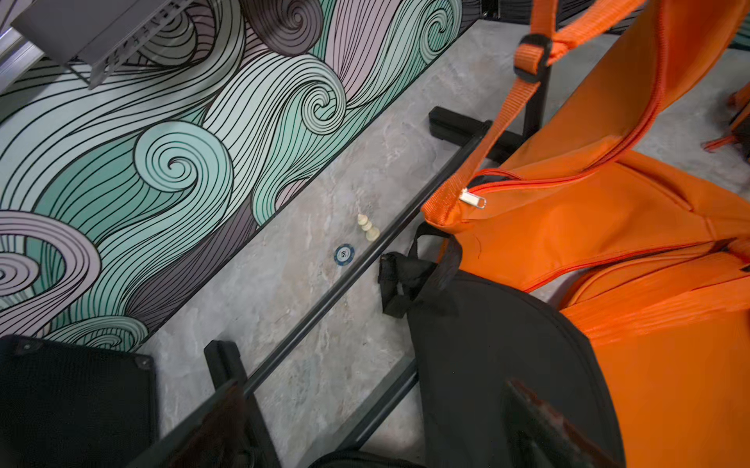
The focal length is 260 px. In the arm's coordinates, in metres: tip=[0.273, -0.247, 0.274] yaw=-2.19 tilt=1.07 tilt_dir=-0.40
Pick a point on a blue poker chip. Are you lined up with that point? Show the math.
Blue poker chip: pixel (345, 252)
Spot straight below the gripper: (451, 404)
Error right in the image ~ -0.159 m
Error up in the image ~ 0.226 m
Image right, in the arm's axes = (cos(yaw), sin(yaw)) = (cos(-2.19), sin(-2.19)) = (-0.580, -0.814)
Image up, in the arm's axes = (-sin(yaw), cos(yaw)) = (0.814, -0.580)
Move = error right * image right + error up * image up = -0.159 * (-0.580, -0.814) + 0.226 * (0.814, -0.580) = (0.276, -0.002) m
Target = tip + move = (0.273, -0.247) + (0.276, -0.002) = (0.549, -0.249) m
Distance to move = sqrt(0.276**2 + (-0.002)**2) = 0.276 m
Lined up (within 0.02 m)? 0.276 >= 0.02, so no
